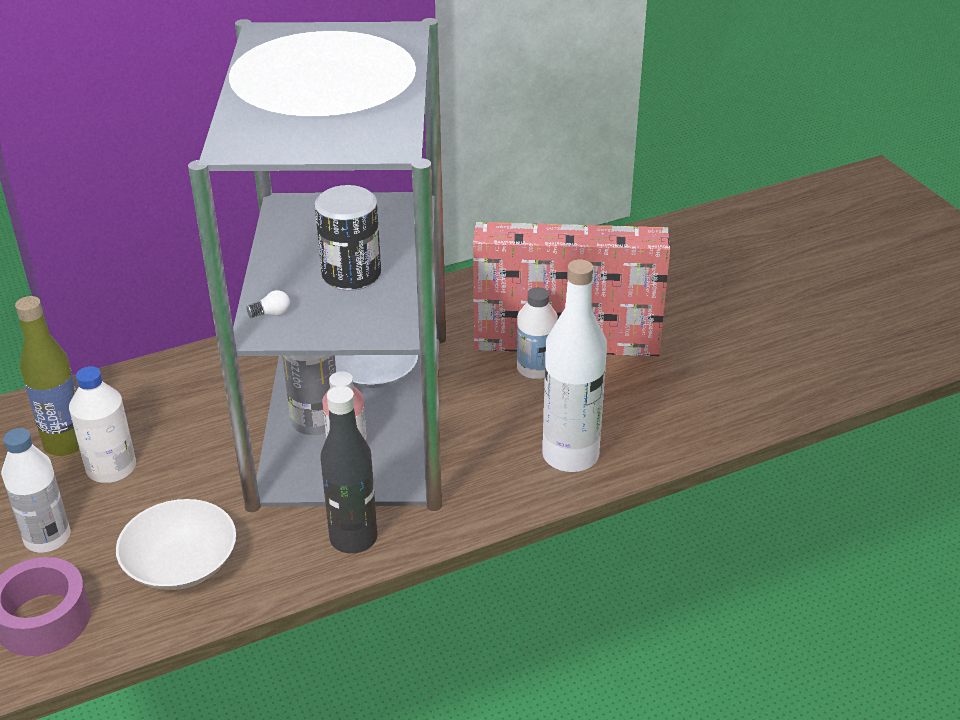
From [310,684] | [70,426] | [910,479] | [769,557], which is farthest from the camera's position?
[910,479]

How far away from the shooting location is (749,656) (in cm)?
230.0

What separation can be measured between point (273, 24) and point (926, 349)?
40.79 inches

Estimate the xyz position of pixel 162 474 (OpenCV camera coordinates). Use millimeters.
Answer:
(-417, 150, 1724)

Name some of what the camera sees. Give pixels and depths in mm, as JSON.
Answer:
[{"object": "can", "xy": [348, 237], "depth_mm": 1555}, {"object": "bulb", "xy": [270, 305], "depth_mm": 1549}]

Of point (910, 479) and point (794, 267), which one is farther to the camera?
point (910, 479)

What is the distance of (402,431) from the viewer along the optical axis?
177.6 centimetres

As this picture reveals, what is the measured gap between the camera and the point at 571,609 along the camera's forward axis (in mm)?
2385

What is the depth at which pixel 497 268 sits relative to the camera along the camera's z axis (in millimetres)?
1830

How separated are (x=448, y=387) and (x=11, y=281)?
68.59 inches

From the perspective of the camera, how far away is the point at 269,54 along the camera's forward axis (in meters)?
1.53

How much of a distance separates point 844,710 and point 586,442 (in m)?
0.85

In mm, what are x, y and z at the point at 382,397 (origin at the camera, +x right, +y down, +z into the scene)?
(-136, 52, 1831)

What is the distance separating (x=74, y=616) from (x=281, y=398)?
45.1 centimetres

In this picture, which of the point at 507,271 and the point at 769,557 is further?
the point at 769,557

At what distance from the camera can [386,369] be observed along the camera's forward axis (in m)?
1.87

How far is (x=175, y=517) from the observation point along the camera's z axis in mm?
1630

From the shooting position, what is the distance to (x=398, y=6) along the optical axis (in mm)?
2636
